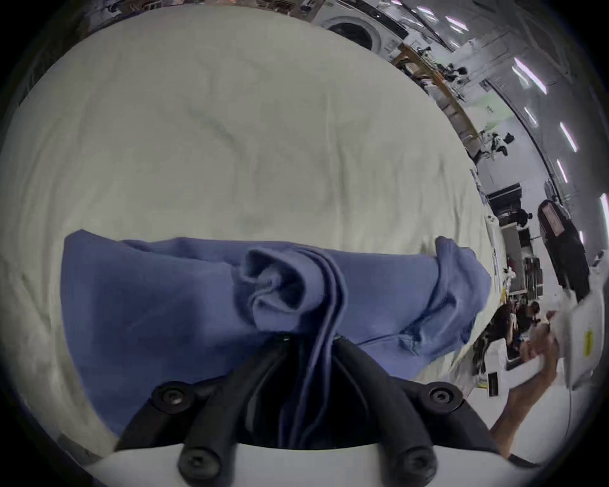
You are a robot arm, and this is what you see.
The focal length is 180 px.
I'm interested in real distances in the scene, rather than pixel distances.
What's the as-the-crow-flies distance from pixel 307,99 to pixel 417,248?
20.6 centimeters.

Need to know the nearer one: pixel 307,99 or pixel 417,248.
Pixel 307,99.

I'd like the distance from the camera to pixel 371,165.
16.9 centimeters.

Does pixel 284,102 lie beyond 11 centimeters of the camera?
Yes.

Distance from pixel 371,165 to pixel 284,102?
10.8 centimeters.

